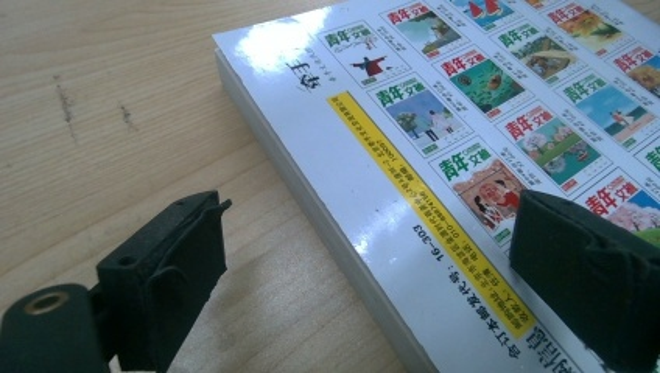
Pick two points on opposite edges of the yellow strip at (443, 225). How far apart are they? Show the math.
Actual size ~ 9.4 cm
Edges: (338, 93), (527, 331)
Size in the image = sqrt((527 - 338)**2 + (331 - 93)**2) = 304 px
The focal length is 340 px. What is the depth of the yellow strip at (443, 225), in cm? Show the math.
Depth = focal length * actual size / size in the image = 340 * 9.4 / 304 = 10.5 cm
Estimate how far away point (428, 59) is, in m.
0.138
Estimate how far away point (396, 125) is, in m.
0.120
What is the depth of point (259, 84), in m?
0.122
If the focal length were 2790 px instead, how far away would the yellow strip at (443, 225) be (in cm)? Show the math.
Depth = focal length * actual size / size in the image = 2790 * 9.4 / 304 = 86.3 cm
